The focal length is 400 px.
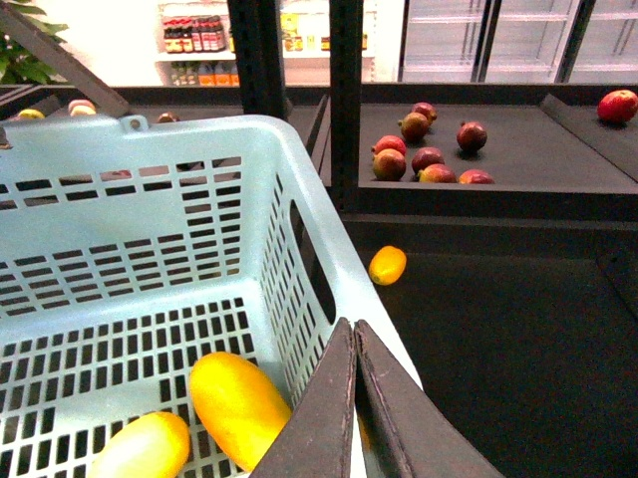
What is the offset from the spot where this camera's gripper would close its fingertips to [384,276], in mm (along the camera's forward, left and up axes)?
(608, -108, -35)

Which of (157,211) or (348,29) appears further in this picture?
(348,29)

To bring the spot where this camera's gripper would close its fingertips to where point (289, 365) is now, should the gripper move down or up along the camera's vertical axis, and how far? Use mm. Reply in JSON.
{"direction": "down", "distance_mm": 84}

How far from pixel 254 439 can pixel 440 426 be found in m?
0.253

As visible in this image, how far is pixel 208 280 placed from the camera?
0.419 meters

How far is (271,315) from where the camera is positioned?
1.269 feet

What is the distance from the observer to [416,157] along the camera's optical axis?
3.067 feet

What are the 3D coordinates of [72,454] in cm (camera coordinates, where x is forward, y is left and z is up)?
(31.6, 19.9, -17.0)

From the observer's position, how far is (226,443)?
293 millimetres

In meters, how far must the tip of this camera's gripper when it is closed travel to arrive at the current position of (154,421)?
0.258

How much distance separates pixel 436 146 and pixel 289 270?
2.758 ft

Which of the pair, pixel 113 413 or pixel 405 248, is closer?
pixel 113 413

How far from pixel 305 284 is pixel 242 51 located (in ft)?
1.607

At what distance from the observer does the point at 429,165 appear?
3.029 ft

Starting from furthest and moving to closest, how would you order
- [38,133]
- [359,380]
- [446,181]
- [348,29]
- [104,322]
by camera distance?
[446,181], [348,29], [104,322], [38,133], [359,380]

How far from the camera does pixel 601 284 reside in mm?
723

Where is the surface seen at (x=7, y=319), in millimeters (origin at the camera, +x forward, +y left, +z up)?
(370, 294, -71)

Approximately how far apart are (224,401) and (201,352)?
0.090 m

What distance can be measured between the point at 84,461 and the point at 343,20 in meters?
0.632

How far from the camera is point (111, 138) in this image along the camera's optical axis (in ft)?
0.969

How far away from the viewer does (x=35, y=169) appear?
0.287 m

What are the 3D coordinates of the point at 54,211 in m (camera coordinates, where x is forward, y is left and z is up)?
(0.313, 0.211, 0.026)

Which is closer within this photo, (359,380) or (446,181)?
(359,380)

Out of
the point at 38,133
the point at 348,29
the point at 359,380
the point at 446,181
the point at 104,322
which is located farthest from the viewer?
the point at 446,181

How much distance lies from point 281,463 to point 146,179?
0.309 metres

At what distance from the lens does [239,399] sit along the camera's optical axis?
0.303 metres

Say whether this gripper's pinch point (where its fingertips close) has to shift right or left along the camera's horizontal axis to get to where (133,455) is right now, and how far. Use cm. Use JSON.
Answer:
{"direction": "left", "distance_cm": 13.8}
